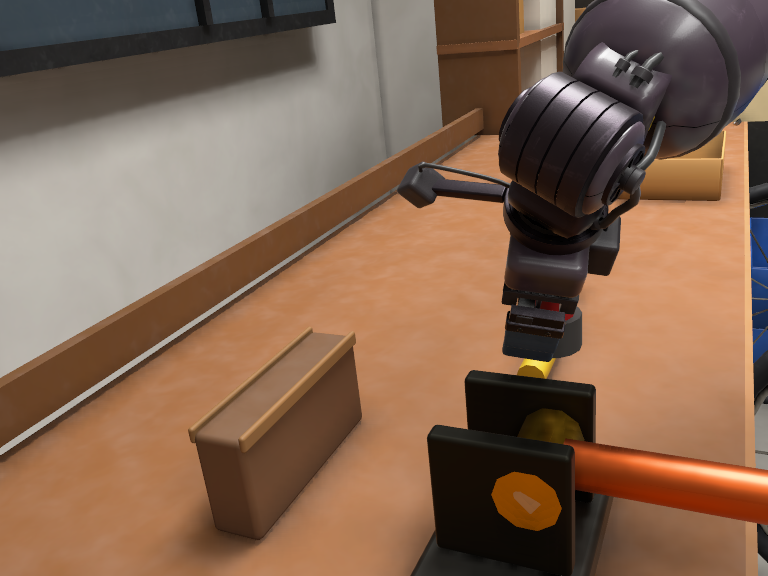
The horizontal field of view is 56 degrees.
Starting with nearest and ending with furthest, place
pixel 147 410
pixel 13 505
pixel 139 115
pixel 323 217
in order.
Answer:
pixel 13 505
pixel 147 410
pixel 323 217
pixel 139 115

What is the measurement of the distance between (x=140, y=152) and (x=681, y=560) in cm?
188.3

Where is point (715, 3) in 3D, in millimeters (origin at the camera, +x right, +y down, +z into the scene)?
(202, -173, 440)

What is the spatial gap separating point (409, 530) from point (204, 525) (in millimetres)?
183

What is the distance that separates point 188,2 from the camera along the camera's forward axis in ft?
6.687

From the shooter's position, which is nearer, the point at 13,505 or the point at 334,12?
the point at 13,505

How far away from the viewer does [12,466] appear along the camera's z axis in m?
0.756

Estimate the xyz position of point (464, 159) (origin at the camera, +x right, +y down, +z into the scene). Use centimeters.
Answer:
(21.0, -33.6, 188.9)

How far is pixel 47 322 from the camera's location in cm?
182.6

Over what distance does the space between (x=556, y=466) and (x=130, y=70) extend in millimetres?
1898

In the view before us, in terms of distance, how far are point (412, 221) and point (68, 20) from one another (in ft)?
3.155

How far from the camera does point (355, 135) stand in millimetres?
3258

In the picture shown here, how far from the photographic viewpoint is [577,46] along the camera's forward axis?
0.477 m

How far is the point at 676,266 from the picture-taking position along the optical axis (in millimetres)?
1074

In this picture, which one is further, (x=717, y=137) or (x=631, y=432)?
(x=717, y=137)

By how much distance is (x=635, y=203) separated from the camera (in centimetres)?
44.1

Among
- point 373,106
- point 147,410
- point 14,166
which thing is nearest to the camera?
point 147,410

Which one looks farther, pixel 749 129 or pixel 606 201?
pixel 749 129

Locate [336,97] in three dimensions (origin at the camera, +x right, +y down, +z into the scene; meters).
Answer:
(-0.202, -0.811, 3.078)

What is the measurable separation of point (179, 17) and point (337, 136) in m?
1.164

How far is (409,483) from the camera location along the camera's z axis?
2.174ft

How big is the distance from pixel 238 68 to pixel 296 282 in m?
1.520

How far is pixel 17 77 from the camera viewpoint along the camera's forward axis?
5.584 feet
